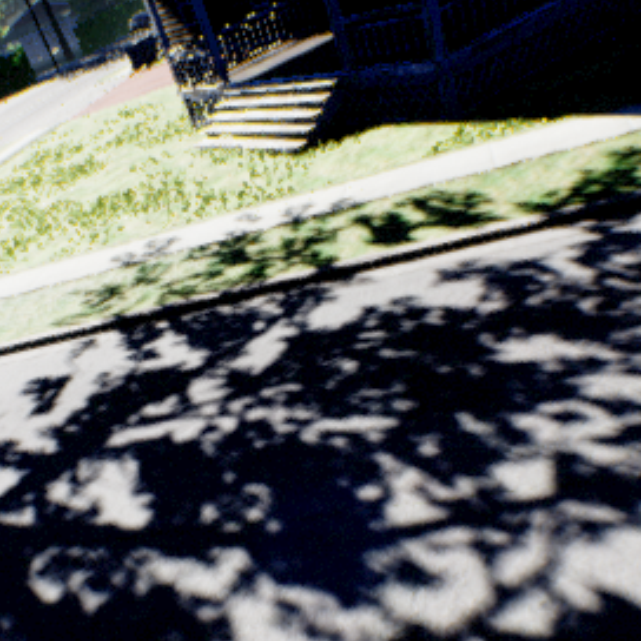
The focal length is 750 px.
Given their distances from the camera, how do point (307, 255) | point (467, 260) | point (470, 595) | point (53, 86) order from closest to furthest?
point (470, 595) < point (467, 260) < point (307, 255) < point (53, 86)

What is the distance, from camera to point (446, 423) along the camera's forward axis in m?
6.39

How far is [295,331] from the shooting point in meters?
8.69

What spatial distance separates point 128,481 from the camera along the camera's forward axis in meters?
6.94

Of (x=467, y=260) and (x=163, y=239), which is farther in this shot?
(x=163, y=239)

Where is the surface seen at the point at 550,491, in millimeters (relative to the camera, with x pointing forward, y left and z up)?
(5377, -1566, -1204)

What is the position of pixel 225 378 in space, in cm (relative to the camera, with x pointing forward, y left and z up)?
(819, 108, -65)

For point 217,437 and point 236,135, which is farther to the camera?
point 236,135

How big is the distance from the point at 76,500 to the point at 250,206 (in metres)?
7.22

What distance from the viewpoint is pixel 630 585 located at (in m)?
4.54

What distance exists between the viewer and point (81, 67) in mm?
61455

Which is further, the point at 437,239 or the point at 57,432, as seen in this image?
the point at 437,239

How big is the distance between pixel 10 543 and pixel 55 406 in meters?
2.46

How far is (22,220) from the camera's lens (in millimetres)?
18484

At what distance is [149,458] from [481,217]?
507 centimetres

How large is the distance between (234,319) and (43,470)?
3.06 m

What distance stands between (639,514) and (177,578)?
325 cm

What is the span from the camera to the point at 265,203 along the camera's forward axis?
1290 cm

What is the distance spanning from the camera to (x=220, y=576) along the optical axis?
18.0 ft

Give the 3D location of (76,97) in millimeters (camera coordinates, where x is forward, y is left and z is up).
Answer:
(40519, 13394, 11993)

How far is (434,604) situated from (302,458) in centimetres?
203

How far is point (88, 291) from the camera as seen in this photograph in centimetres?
1183

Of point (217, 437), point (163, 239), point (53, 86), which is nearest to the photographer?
point (217, 437)
